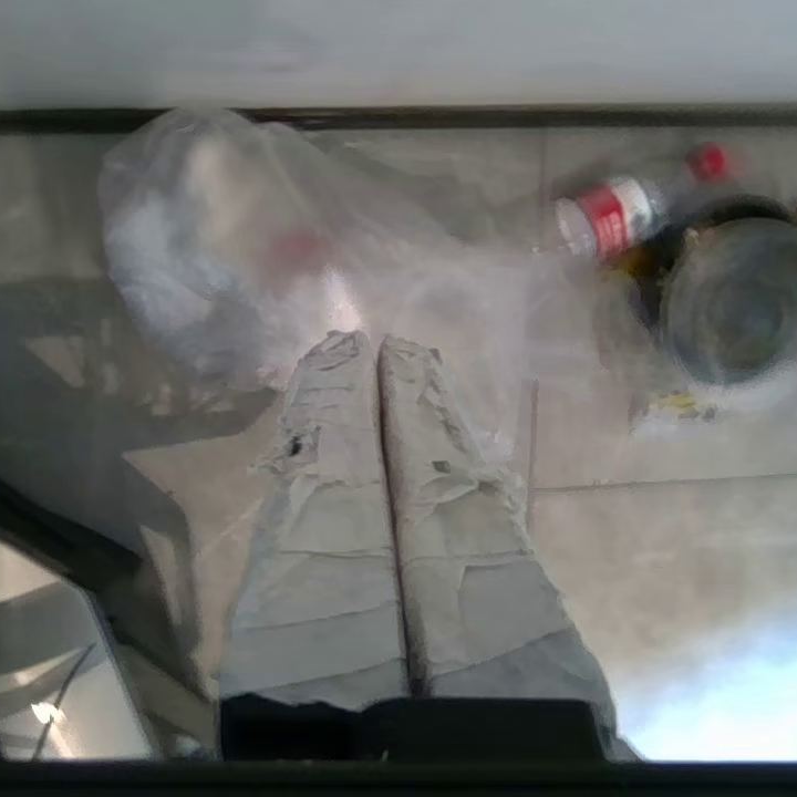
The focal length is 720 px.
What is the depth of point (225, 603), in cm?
73.8
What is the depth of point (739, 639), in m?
0.806
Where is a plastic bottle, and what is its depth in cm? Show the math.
Position in the image: (611, 217)
Edges: (563, 238), (727, 166)
Apparent size = √((727 − 563)² + (238 − 166)²) = 179 px
Actual size ≈ 17.0 cm
Distance = focal length × actual size / apparent size = 720 × 17.0 / 179 = 68.4 cm
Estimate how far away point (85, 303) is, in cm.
66.3
